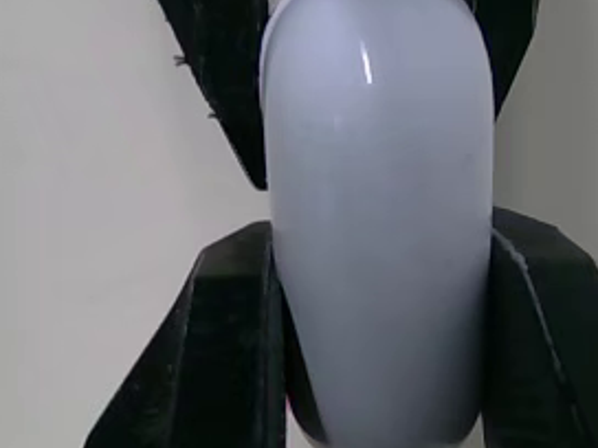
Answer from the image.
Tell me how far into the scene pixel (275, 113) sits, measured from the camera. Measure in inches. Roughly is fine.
3 in
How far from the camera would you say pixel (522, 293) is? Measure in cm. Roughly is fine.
7 cm
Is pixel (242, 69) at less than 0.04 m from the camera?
no
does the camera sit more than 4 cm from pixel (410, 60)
yes
